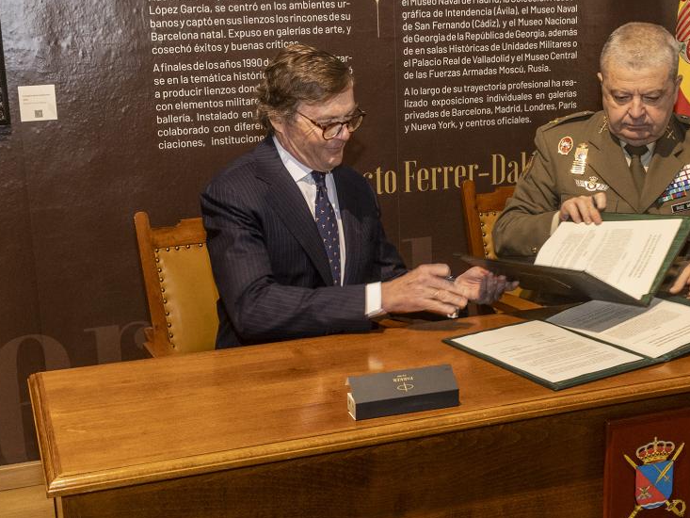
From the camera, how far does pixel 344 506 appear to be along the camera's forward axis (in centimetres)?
178

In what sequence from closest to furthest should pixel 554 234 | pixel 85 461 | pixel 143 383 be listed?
pixel 85 461 < pixel 143 383 < pixel 554 234

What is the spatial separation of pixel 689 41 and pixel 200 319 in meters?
2.16

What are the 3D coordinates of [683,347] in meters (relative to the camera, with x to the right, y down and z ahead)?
(0.69, 0.18, 2.04)

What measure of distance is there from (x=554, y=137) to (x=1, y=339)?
2027mm

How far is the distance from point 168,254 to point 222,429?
126cm

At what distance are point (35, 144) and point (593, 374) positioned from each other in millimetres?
2252

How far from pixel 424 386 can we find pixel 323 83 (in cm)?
95

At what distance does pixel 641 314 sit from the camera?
2.28 metres

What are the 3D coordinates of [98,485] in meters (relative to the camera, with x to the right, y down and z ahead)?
(-0.39, 0.36, 1.60)

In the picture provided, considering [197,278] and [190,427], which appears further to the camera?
[197,278]

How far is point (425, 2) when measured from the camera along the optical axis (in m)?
3.72

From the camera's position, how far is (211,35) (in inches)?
139

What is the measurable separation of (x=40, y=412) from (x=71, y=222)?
1734mm

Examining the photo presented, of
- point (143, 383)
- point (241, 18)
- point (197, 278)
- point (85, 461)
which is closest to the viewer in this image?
point (85, 461)

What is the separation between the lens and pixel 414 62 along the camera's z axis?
3759mm

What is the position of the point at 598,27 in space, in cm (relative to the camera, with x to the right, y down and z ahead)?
(100, -91, 394)

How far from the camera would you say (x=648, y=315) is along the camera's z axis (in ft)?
7.46

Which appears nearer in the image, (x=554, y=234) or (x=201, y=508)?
(x=201, y=508)

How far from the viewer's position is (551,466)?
1913mm

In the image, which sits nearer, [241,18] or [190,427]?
[190,427]

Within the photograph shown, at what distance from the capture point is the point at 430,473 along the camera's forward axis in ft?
5.98

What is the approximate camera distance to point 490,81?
3.86m
